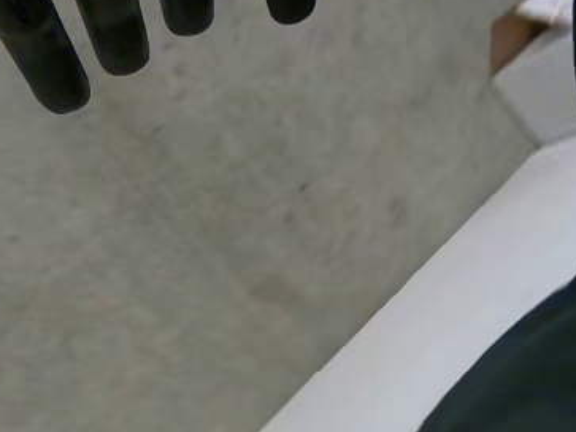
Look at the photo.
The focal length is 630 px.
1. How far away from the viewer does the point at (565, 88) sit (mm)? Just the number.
728
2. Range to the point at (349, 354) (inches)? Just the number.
26.2
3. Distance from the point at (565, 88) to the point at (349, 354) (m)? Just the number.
0.401
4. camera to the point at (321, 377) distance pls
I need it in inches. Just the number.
26.3
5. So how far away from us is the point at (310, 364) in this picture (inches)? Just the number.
27.3
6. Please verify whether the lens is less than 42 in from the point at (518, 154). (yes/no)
Yes.
